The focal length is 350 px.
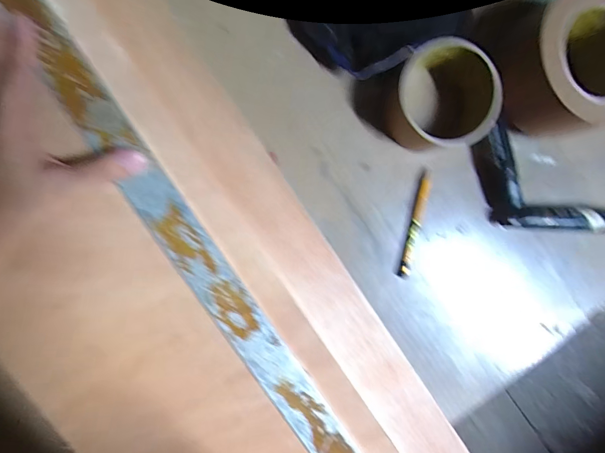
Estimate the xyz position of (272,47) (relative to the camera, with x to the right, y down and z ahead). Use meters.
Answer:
(-0.026, -0.157, 0.305)

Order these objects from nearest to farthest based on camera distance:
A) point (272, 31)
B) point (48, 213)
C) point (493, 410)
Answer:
point (48, 213) → point (272, 31) → point (493, 410)

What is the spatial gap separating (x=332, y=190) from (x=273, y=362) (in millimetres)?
164

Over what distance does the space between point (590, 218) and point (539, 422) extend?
4.230 ft

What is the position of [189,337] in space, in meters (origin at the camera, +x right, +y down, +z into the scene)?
(-0.098, 0.096, 0.305)

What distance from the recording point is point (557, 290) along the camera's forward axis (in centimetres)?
34.3

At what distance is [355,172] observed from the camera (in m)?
0.320

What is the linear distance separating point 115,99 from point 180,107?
49mm

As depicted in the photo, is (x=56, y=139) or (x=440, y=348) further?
(x=440, y=348)

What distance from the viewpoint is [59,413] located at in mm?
303

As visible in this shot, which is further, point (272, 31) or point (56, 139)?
point (272, 31)

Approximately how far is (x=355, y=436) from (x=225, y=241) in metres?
0.220

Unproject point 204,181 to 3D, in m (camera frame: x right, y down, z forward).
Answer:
(-0.083, -0.038, 0.298)

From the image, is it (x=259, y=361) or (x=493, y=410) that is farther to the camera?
(x=493, y=410)

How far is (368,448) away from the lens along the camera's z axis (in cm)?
32.7

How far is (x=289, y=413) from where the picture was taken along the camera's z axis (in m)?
0.311

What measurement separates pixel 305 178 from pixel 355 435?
0.804ft

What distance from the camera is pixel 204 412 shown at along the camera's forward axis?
31.5 cm

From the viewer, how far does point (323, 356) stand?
1.033 feet

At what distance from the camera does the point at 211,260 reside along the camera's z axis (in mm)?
297

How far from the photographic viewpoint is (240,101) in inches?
12.05

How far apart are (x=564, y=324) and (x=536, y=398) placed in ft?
3.750

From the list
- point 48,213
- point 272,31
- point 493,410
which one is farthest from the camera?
point 493,410
